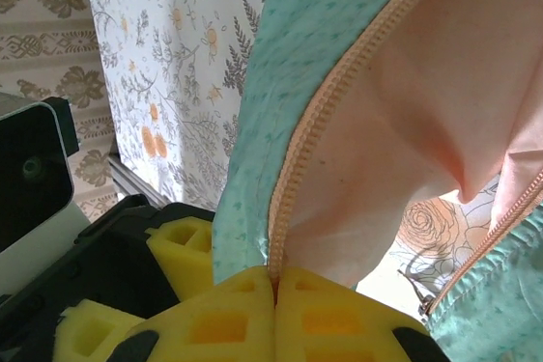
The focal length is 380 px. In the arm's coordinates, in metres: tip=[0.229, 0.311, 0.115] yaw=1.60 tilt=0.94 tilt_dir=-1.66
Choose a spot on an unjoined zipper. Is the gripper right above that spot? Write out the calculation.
Unjoined zipper: at (342, 90)
Where the gripper would land: (457, 188)
Offset right in the image ~ 0.011 m, ignoring height (the point only appears left of the landing spot because of the viewpoint)
Offset up in the image ~ 0.050 m
Image right, in the arm's axes = (cos(yaw), sin(yaw)) = (cos(1.60), sin(1.60)) = (-0.029, 1.000)
Image up, in the arm's axes = (-sin(yaw), cos(yaw)) = (-1.000, -0.029)
Move = offset right * image right + offset up * image up = 0.011 * (-0.029, 1.000) + 0.050 * (-1.000, -0.029) = (-0.050, 0.010) m
New position = tip + move = (0.229, 0.311) + (-0.050, 0.010) = (0.179, 0.321) m
Length of the move = sqrt((-0.050)**2 + 0.010**2) = 0.051 m
Lined up (within 0.02 m)? 0.051 >= 0.02, so no
